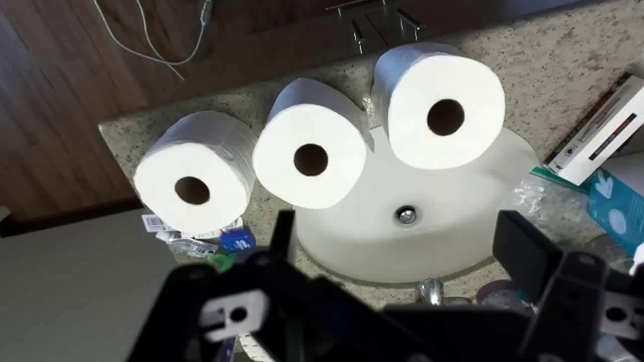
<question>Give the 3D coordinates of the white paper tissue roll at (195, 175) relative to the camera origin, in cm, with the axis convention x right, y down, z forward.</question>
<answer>(-15.5, -0.8, 44.3)</answer>
